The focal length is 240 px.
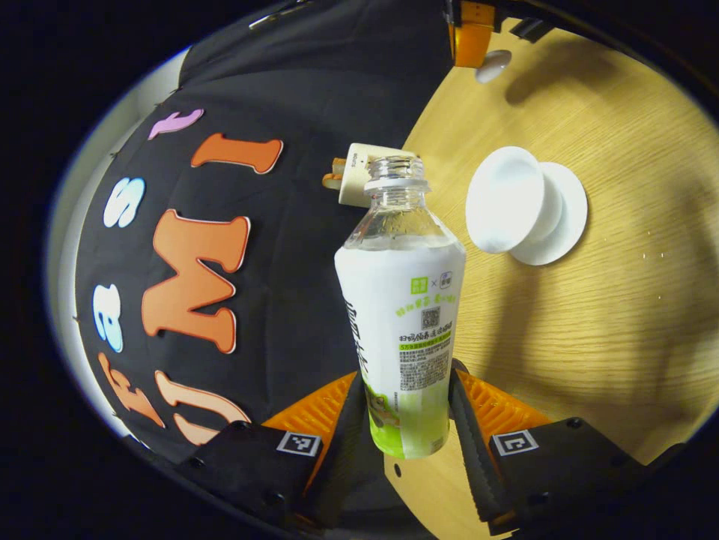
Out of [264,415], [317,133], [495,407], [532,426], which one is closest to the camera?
[532,426]

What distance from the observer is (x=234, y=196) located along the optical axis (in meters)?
0.583

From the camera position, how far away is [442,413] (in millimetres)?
119

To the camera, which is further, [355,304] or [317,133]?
[317,133]

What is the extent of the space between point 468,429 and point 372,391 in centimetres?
5.9

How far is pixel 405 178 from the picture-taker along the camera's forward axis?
0.327 feet

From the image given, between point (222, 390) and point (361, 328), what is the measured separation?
24.96 inches

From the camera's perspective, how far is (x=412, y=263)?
0.089 m

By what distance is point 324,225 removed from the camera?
0.633 metres

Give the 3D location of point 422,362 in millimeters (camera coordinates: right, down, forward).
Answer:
(28, 50, 103)

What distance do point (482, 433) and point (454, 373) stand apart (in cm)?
6.3

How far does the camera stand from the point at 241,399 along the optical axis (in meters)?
0.495

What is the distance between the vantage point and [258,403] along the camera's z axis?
1.643 feet

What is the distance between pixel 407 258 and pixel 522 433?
0.304ft

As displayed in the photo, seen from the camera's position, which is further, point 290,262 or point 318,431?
point 290,262

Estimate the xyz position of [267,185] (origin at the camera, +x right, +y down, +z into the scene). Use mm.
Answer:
(-269, -264, 604)

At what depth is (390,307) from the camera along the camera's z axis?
0.313 feet
